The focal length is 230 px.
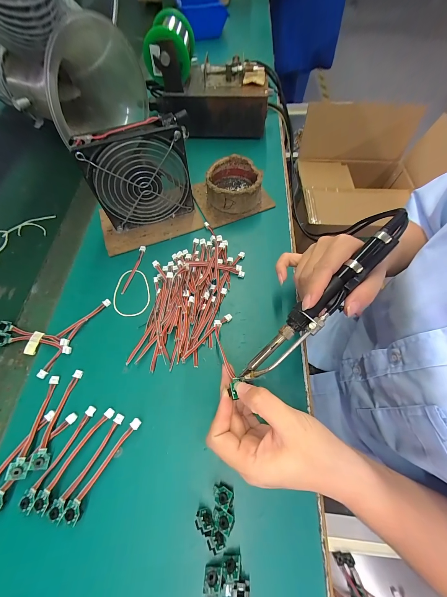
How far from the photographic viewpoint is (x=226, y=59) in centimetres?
80.0

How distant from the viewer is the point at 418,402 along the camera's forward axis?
201mm

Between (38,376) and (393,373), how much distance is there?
1.214 feet

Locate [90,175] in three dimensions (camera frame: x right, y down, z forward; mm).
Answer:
(-151, -140, 264)

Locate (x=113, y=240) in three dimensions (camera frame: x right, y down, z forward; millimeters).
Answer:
(-160, -85, 339)

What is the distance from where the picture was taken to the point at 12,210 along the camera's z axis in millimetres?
369

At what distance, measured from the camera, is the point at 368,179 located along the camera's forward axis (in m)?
0.910

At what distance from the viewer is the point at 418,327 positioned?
0.213 meters

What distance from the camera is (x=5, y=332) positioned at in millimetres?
274

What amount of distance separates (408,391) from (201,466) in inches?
8.03

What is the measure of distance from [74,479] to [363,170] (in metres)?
1.165

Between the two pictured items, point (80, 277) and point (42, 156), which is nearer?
point (80, 277)

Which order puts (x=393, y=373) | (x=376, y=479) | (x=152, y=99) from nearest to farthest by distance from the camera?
(x=376, y=479)
(x=393, y=373)
(x=152, y=99)

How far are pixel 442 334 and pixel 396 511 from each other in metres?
0.142

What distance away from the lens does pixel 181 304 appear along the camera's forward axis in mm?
277

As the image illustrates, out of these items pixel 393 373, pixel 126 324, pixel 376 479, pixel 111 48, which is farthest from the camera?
pixel 111 48

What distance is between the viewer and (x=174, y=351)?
0.264 m

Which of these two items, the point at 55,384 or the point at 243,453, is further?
the point at 55,384

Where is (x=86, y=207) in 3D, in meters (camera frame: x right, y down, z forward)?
(-0.217, -0.144, 0.369)

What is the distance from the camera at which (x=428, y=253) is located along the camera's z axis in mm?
237

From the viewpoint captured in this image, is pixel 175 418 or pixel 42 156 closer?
pixel 175 418

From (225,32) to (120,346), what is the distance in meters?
0.986

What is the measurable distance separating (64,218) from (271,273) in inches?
13.05
